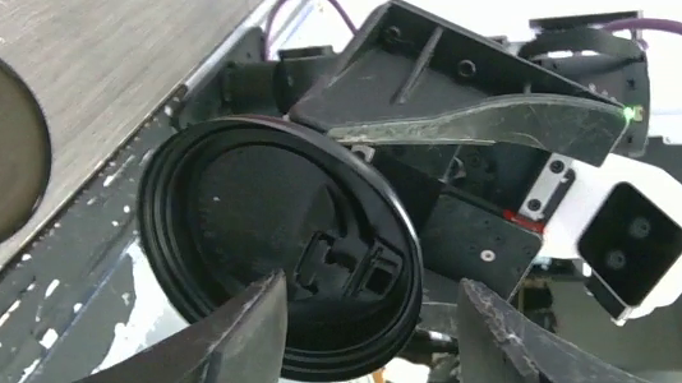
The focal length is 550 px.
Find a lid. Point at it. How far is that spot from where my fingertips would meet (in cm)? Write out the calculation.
Where the fingertips would meet: pixel (368, 278), depth ~ 14.9 cm
Lid: pixel (258, 235), depth ~ 18.0 cm
Forward = object depth - fingertip depth = 18.0 - 14.9 = 3.1 cm
Right of the fingertips ~ -3.6 cm
Down from the fingertips ~ -1.0 cm
Total distance = sqrt(forward**2 + right**2 + down**2) = sqrt(3.1**2 + (-3.6)**2 + (-1.0)**2) = 4.9 cm
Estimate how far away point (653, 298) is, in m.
0.23
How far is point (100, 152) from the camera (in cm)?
41.7
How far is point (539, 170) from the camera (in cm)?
23.5
